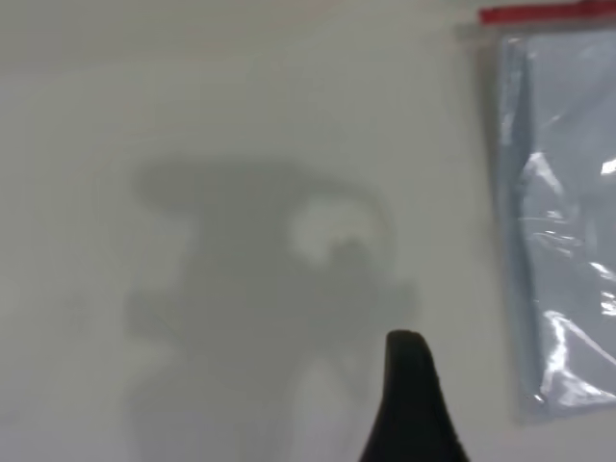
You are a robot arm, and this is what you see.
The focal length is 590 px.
Let me check the distance from pixel (240, 115) to pixel (438, 357). In m, please.
0.165 metres
Determine whether pixel (214, 204) is located at a distance greater than 0.2 metres from the camera. (yes/no)
Yes
Find the bag and give the pixel.
(568, 241)
